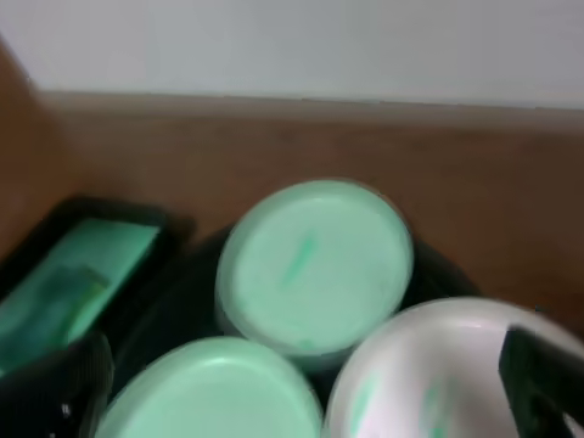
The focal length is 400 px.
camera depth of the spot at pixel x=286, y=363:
33.3 centimeters
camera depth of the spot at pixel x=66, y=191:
62.1 centimeters
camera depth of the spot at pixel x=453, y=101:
53.4 centimeters
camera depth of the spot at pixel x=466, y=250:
38.6 centimeters
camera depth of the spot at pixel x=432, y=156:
49.7 centimeters
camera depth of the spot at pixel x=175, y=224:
50.7 centimeters
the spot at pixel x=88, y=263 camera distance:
48.3 centimeters
